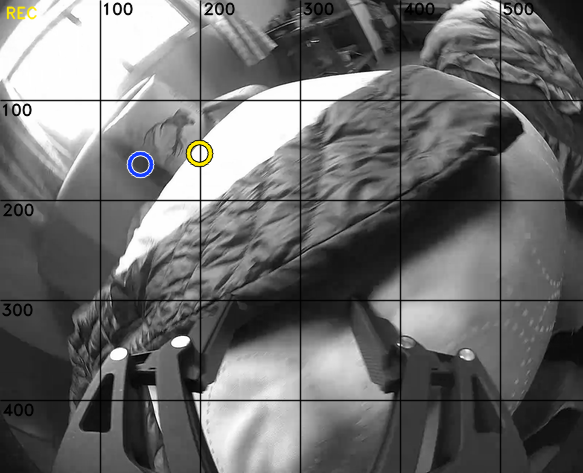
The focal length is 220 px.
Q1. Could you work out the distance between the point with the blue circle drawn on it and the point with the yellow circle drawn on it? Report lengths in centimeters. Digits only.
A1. 61.1

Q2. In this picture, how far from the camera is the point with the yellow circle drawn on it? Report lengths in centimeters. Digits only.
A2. 40.5

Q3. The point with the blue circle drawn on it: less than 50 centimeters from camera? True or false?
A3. false

